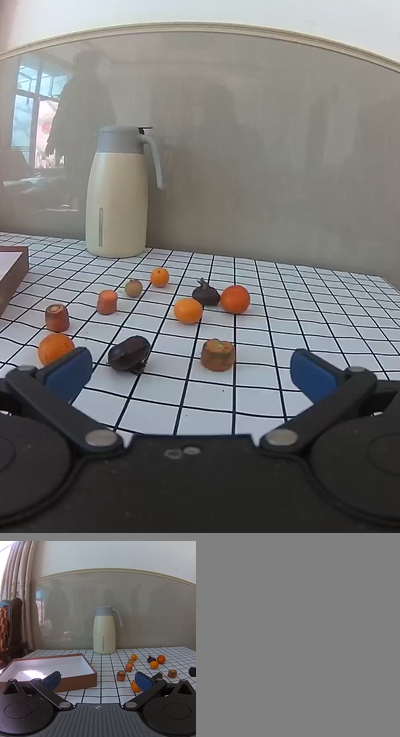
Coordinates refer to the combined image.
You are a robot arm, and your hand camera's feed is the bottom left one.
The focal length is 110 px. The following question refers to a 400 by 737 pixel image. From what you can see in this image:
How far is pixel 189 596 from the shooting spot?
677 mm

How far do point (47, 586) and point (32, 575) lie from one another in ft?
0.753

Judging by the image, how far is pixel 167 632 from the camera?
29.10 inches

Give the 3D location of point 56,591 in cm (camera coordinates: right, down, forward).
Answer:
(-30.2, -34.7, 73.3)

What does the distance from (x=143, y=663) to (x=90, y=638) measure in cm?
40.9

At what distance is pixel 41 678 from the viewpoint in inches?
14.00

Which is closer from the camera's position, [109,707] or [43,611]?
[109,707]

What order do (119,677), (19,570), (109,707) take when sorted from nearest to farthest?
(109,707)
(119,677)
(19,570)

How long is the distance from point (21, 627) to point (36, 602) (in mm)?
221

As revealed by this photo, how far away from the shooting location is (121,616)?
2.431 feet

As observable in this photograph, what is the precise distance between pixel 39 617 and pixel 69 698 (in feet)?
2.300

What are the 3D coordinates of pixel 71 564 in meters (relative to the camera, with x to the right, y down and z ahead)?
(-0.201, -0.569, 0.706)

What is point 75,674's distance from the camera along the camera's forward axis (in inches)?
15.66

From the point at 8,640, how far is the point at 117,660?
0.706m

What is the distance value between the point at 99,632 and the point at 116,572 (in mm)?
462

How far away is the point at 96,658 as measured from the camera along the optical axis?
588 millimetres

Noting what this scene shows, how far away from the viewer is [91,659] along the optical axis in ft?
1.888

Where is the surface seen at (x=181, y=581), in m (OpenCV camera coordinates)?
(0.702, -0.496, 0.663)

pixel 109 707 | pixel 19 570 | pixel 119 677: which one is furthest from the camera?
pixel 19 570

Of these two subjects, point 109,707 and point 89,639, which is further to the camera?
point 89,639

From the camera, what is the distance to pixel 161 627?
737 mm

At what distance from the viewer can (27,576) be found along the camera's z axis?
2.151 feet
